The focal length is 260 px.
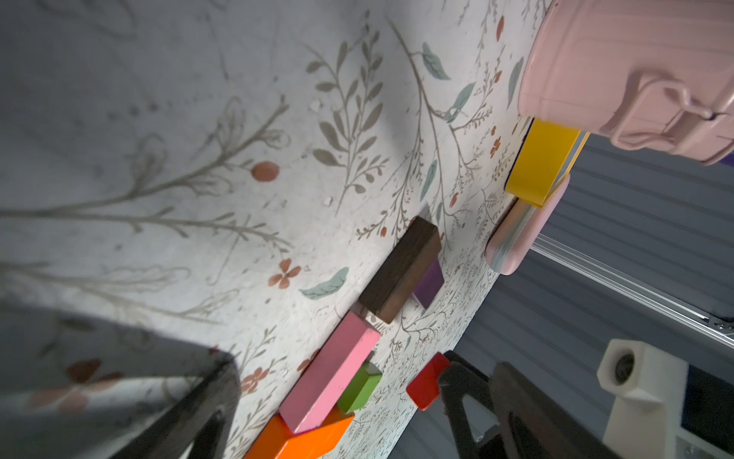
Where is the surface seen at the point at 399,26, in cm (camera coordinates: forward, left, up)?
(8.4, -1.1, 6.2)

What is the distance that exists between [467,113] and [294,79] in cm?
11.4

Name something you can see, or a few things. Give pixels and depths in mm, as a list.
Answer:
- pink block [330,373]: 135 mm

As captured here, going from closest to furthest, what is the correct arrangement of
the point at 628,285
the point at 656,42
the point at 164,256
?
the point at 164,256, the point at 656,42, the point at 628,285

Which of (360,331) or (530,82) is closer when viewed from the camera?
(360,331)

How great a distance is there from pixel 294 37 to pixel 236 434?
0.489 feet

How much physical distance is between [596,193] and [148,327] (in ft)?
2.354

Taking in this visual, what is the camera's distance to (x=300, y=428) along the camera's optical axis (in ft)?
0.430

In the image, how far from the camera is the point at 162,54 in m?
0.047

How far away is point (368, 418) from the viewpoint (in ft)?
1.006

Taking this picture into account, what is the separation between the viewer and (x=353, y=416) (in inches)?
7.78

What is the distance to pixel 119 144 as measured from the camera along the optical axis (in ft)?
0.157

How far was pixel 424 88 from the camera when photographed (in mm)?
107

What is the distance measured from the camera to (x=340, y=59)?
0.241ft

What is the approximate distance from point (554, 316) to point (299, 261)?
84.2 centimetres

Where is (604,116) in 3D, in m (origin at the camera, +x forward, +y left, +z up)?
(0.169, -0.157, 0.070)

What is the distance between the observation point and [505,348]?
712 millimetres

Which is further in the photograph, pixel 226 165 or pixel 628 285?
pixel 628 285
